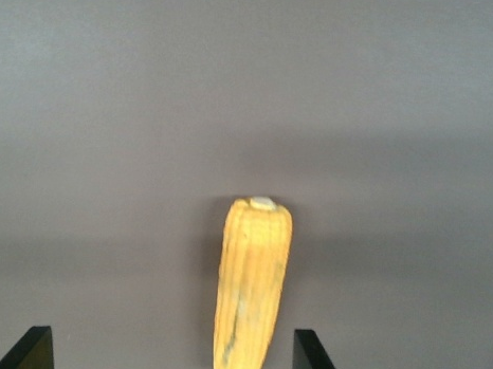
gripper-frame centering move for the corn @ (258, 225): 5.0 centimetres to the right / 2.1 centimetres up
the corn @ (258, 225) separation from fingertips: 13.3 centimetres
